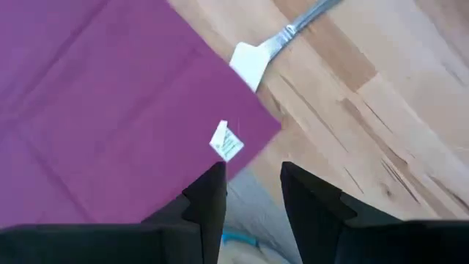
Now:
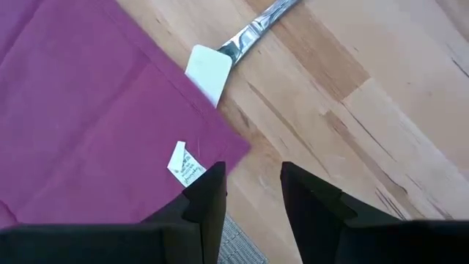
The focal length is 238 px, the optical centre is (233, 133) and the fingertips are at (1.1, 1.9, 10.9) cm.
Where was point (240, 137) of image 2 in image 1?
[272, 118]
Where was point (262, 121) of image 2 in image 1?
[291, 105]
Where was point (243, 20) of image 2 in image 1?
[277, 25]
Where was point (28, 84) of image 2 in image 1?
[87, 73]
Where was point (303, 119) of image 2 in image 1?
[324, 104]
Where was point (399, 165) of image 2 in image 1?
[402, 143]
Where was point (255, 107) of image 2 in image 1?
[286, 94]
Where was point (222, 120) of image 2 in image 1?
[259, 103]
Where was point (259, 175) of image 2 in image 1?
[287, 150]
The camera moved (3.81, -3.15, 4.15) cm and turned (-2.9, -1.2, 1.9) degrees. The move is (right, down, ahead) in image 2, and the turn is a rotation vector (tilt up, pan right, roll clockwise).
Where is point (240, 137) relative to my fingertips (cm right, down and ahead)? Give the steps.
Match in image 1: (272, 118)
Lens distortion: small
Without the rotation = (272, 118) rotated by (2.9, 1.2, -1.9) degrees = (277, 104)
Parallax in x = 277 - 240 = 37 px
Pixels from centre = 277 - 233 = 44 px
Depth = (focal length * move right - pixels from centre * move ahead) / parallax = (238 * 3.81 - 44 * 4.15) / 37 = (906.78 - 182.6) / 37 = 724.18 / 37 = 19.6 cm
Right of the camera = (x - centre x) * depth / focal length = (240 - 233) * 19.6 / 238 = 0.6 cm
Down from the camera = (y - centre y) * depth / focal length = (137 - 133) * 19.6 / 238 = 0.3 cm
Offset = (right, down, depth) - fingertips = (0.6, 0.3, 19.6) - (1.1, 1.9, 10.9) = (-0.5, -1.6, 8.7) cm
Would closing now pinch that exact spot? no
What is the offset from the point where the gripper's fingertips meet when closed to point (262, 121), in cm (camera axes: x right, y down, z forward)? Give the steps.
Match in image 1: (291, 105)
Lens distortion: small
Without the rotation = (291, 105) rotated by (2.9, 1.2, -1.9) degrees = (296, 90)
Parallax in x = 296 - 262 = 34 px
Pixels from centre = 296 - 233 = 63 px
Depth = (focal length * move right - pixels from centre * move ahead) / parallax = (238 * 3.81 - 63 * 4.15) / 34 = (906.78 - 261.45) / 34 = 645.33 / 34 = 19.0 cm
Right of the camera = (x - centre x) * depth / focal length = (262 - 233) * 19.0 / 238 = 2.3 cm
Down from the camera = (y - centre y) * depth / focal length = (121 - 133) * 19.0 / 238 = -1.0 cm
Offset = (right, down, depth) - fingertips = (2.3, -1.0, 19.0) - (1.1, 1.9, 10.9) = (1.2, -2.9, 8.1) cm
Would closing now pinch that exact spot? no
